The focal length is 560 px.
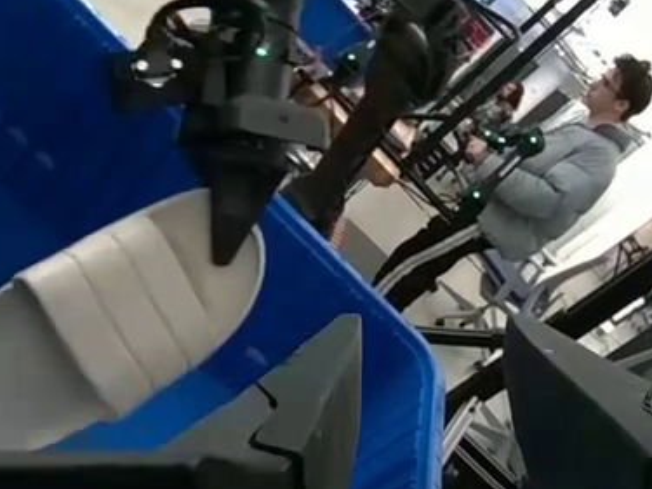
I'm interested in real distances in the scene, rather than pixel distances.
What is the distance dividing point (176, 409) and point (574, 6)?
5.338 feet

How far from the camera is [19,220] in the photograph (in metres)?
0.590

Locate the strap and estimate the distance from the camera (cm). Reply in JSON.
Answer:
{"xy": [139, 305], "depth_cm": 35.1}

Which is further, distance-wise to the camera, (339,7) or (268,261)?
(339,7)

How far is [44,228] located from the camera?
601 millimetres

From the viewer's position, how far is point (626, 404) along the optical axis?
0.066 meters

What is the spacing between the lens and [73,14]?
20.42 inches

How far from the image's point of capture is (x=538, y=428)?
3.34 inches

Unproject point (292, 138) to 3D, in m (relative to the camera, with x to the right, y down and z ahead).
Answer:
(-0.019, -0.065, 0.353)

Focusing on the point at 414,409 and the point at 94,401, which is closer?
the point at 94,401

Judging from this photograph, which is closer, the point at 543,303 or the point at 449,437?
the point at 449,437

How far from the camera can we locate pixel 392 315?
569mm

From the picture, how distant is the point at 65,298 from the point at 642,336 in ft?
11.818

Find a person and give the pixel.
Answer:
[564, 173]

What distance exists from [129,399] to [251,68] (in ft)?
0.678

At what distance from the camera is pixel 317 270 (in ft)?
1.851

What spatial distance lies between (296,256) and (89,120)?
229 mm

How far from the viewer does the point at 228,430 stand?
6.4cm

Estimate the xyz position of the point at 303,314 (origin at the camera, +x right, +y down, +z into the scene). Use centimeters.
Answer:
(-2.1, 7.1, 58.5)
